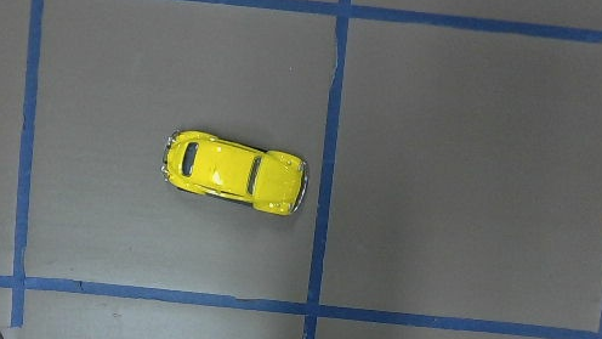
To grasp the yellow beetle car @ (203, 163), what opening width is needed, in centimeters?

4.1

